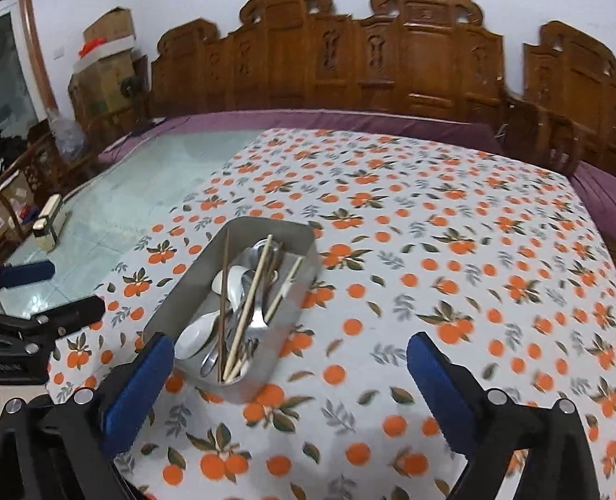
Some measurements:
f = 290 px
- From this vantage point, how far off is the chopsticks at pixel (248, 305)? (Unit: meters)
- around 0.301 m
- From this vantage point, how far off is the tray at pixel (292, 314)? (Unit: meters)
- around 0.293 m
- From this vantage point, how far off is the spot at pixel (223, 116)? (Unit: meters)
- around 1.419 m
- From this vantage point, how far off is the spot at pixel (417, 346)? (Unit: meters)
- around 0.109 m
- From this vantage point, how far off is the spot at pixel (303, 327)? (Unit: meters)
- around 0.300 m
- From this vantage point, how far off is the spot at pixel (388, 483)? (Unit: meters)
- around 0.172 m
